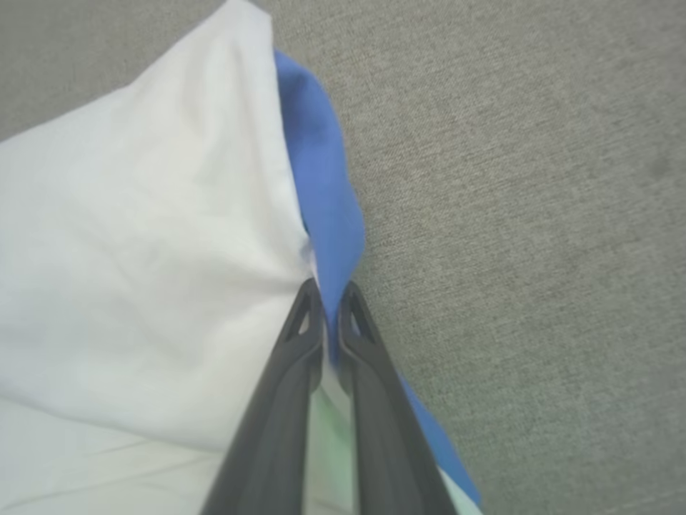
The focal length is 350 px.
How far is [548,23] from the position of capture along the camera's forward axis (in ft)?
0.434

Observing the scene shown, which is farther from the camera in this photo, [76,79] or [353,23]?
[76,79]

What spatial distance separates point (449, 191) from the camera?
4.94 inches

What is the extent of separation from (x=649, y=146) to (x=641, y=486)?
0.106m

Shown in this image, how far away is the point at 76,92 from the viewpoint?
16.6 centimetres

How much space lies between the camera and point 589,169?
12.1 centimetres

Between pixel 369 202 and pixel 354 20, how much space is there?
0.081m

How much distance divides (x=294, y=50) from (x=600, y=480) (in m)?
0.186

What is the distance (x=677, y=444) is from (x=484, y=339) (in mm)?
61

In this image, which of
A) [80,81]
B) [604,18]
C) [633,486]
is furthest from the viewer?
[80,81]

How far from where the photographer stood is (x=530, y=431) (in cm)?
11.3

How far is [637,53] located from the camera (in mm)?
127

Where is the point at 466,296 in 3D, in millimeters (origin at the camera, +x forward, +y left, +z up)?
(120, -41, -13)

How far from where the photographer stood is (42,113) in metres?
0.167

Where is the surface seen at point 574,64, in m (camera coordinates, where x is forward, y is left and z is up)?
(0.128, -0.082, 0.068)

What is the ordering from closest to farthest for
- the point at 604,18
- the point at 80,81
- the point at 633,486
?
the point at 633,486 < the point at 604,18 < the point at 80,81

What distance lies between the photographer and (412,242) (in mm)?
124

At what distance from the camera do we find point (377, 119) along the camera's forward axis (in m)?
0.133

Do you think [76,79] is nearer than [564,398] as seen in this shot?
No

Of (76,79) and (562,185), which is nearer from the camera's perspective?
(562,185)

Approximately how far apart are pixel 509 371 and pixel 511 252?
0.124 ft

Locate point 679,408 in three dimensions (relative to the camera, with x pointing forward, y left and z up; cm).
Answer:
(10.7, -9.9, -4.5)

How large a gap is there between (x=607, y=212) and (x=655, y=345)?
43mm
